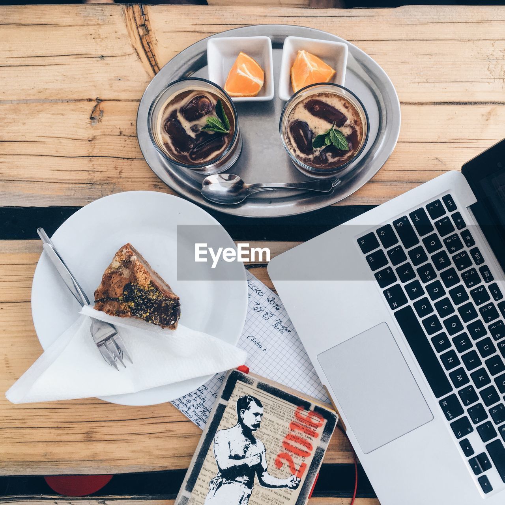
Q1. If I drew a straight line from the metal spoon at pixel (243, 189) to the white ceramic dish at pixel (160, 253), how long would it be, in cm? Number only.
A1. 10.4

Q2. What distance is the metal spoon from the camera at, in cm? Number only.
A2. 61.0

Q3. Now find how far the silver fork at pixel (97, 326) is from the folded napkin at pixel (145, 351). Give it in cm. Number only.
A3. 5.2

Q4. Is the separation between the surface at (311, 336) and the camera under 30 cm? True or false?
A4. False.

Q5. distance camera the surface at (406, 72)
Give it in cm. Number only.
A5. 62.4

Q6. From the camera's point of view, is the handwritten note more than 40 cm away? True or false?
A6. True.

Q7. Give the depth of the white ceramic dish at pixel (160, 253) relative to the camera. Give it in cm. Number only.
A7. 61.5

